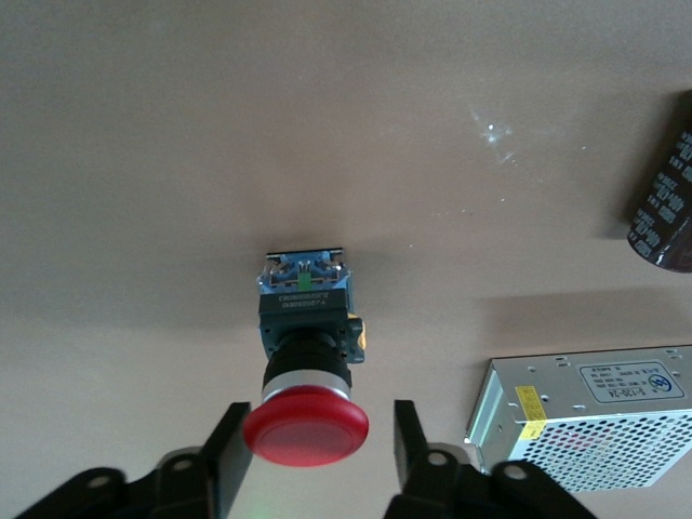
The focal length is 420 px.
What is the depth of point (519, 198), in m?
0.17
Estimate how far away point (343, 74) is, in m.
0.13
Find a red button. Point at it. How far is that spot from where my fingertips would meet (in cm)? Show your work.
Where the fingertips would meet: pixel (323, 422), depth ≈ 16.4 cm
Red button: pixel (306, 426), depth ≈ 12.3 cm
Ahead = object depth − fingertip depth = 12.3 − 16.4 = -4.1 cm
Right of the fingertips ≈ -0.2 cm
Down from the fingertips ≈ -1.5 cm
Total distance = √(ahead² + right² + down²) = √((-4.1)² + (-0.2)² + (-1.5)²) = 4.4 cm
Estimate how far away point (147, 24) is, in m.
0.12
